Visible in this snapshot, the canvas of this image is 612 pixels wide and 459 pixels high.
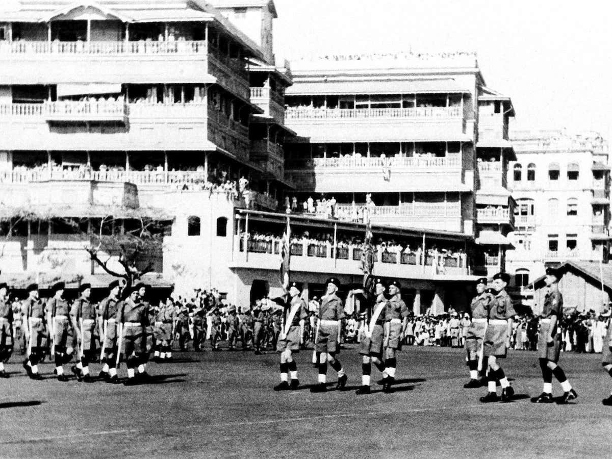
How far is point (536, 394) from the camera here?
2192 cm

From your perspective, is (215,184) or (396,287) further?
(215,184)

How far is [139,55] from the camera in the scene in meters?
62.2

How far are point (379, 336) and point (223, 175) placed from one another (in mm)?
41802

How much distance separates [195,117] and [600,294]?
74.2 ft

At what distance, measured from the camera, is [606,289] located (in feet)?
201

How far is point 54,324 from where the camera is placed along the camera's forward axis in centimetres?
2605

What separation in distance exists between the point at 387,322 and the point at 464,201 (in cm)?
5369

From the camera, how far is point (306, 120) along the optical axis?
79202 millimetres

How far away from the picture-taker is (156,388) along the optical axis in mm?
23344

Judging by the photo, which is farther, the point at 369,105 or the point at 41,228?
the point at 369,105

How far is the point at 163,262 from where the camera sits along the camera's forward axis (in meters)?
59.0

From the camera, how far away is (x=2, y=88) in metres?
63.0

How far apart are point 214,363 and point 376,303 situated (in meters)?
10.8

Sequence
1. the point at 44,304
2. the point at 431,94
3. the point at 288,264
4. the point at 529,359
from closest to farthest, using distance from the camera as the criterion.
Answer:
the point at 44,304 < the point at 529,359 < the point at 288,264 < the point at 431,94

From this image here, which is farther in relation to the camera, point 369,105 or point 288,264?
point 369,105

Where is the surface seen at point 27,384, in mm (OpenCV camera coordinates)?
(-5695, 3169, 24712)

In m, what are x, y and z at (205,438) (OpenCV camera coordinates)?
(-1.26, 2.62, 15.07)

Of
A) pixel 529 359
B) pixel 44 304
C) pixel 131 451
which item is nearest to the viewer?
pixel 131 451

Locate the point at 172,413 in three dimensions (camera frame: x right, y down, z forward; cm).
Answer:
(-203, 279, 1826)

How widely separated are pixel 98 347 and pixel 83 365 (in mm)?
11294

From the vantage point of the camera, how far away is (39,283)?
55.6 metres

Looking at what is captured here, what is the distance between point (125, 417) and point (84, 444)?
3.14m
